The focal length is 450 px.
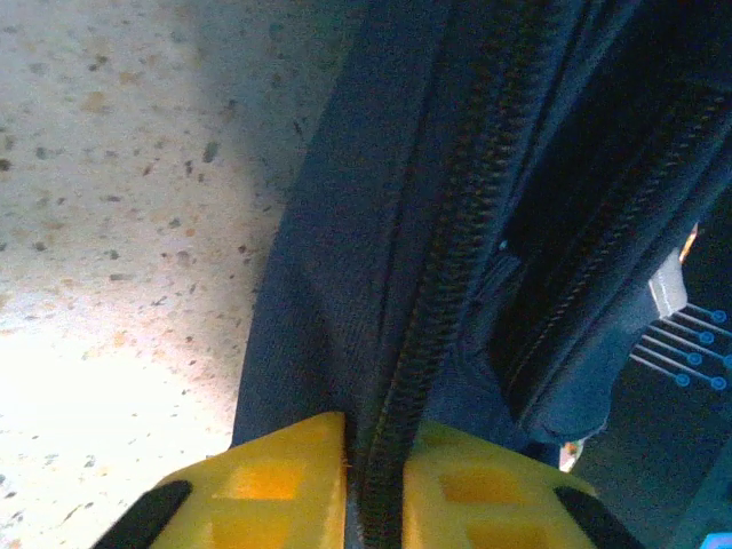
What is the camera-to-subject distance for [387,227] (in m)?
0.071

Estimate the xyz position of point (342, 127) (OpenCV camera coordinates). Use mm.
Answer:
(-4, -28, 84)

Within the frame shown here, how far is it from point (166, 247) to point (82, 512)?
0.080 m

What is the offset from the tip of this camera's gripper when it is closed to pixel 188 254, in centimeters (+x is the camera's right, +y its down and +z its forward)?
(-4.8, -3.9, 2.3)

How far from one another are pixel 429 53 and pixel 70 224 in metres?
0.081

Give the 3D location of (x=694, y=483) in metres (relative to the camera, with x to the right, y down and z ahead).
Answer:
(0.477, 0.303, 0.638)

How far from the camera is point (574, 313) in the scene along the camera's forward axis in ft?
0.279

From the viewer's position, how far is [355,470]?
0.074 meters

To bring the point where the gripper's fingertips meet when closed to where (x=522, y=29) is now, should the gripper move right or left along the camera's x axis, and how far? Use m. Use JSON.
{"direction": "right", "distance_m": 0.017}

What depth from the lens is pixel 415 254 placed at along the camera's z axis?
0.065 meters

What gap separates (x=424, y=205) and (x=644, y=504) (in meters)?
0.809

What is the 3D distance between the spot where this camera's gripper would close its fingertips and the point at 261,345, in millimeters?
34

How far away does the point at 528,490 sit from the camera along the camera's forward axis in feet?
0.203

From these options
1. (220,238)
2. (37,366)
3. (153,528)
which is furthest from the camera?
(220,238)

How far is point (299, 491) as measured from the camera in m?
0.062

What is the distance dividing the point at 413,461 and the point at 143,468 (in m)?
0.101

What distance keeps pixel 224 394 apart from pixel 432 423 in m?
0.084

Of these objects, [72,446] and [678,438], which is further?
[678,438]

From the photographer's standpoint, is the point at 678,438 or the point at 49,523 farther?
the point at 678,438

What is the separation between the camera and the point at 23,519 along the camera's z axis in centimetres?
11.2

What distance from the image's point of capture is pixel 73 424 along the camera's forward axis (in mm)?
112

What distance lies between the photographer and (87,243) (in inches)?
3.85

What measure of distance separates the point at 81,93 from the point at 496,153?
0.081 m

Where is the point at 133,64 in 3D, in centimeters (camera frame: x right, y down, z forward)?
(-4.8, -4.3, 9.0)

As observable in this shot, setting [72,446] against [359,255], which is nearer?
[359,255]

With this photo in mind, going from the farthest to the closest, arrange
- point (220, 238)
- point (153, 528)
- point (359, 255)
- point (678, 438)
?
point (678, 438), point (220, 238), point (359, 255), point (153, 528)

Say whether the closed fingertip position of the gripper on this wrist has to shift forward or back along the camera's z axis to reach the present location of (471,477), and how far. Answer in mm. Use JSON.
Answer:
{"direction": "back", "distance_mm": 22}
